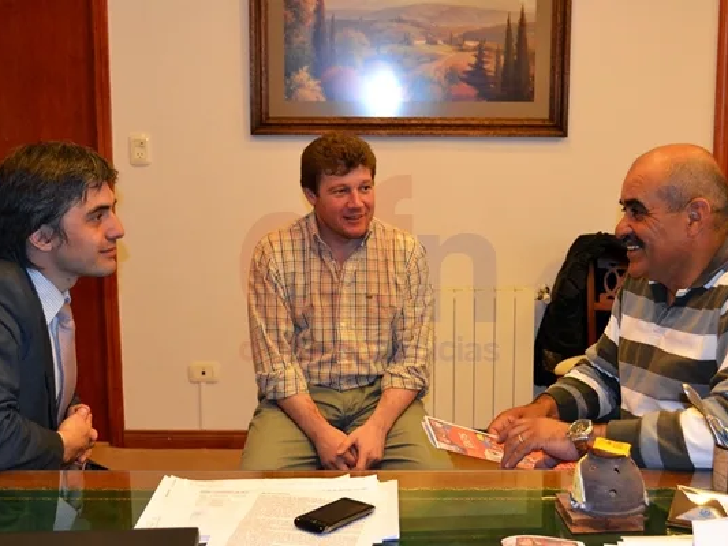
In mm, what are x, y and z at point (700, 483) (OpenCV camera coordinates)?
(556, 349, 1473)

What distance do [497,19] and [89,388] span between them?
2240 millimetres

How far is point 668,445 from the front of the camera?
1.58 meters

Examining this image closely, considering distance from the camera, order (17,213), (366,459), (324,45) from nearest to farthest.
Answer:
(17,213)
(366,459)
(324,45)

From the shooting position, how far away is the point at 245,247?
3619mm

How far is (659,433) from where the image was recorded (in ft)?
5.25

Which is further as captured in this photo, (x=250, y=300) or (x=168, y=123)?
(x=168, y=123)

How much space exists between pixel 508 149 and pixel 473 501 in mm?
2365

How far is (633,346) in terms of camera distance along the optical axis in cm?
195

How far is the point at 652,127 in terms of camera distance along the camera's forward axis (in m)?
3.58

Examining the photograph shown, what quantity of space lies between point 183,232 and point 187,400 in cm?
70

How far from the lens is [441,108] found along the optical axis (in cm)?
355

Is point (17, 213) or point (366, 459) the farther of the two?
point (366, 459)

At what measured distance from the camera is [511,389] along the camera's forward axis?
361cm

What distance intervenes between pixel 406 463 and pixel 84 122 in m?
2.05

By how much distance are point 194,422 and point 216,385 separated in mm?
187

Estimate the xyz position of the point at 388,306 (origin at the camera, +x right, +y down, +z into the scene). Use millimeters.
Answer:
(71, 96, 2560)

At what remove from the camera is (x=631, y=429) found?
1639 millimetres

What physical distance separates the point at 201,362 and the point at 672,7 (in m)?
2.37

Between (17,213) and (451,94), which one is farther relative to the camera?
(451,94)

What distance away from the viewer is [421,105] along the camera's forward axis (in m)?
3.55

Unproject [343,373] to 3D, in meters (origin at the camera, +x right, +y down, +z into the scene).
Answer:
(-0.06, 0.28, 2.53)

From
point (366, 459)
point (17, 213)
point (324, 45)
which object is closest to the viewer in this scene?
point (17, 213)
